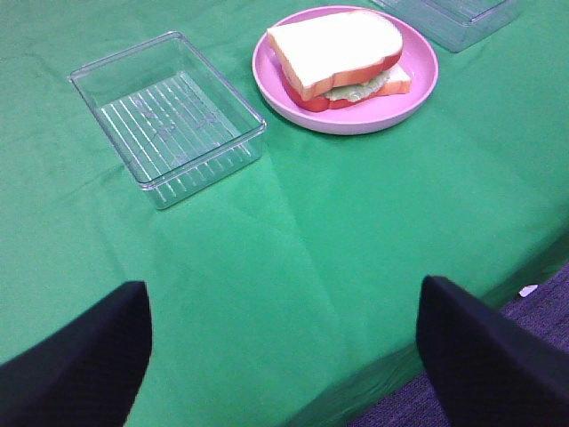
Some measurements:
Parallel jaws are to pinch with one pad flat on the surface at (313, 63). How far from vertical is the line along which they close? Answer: 2 deg
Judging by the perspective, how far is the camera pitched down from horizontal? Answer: 57 deg
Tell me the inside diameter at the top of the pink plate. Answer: 20 centimetres
